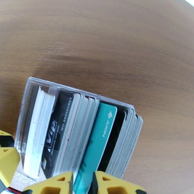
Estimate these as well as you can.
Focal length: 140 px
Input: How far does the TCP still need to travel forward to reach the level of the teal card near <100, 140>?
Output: 1.5 cm
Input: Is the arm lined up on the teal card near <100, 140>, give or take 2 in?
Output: Yes
